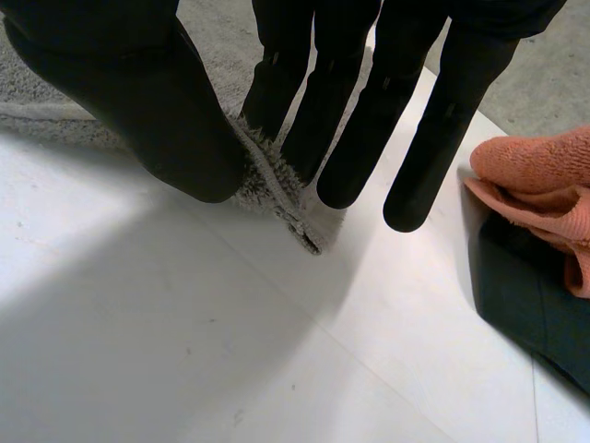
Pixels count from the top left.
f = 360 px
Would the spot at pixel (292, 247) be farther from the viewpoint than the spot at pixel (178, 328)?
yes
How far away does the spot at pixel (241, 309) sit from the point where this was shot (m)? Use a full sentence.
The camera is separated from the spot at pixel (241, 309) by 0.144m.
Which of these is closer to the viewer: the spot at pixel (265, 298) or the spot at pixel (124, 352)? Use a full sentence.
Between the spot at pixel (265, 298) and the spot at pixel (124, 352), the one that comes first in depth is the spot at pixel (124, 352).
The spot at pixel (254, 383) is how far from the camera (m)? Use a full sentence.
Seen from the camera, the spot at pixel (254, 383) lies at a depth of 0.133m.
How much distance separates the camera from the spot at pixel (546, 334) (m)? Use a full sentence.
The z-distance from the camera to the spot at pixel (546, 334) is 0.212m.
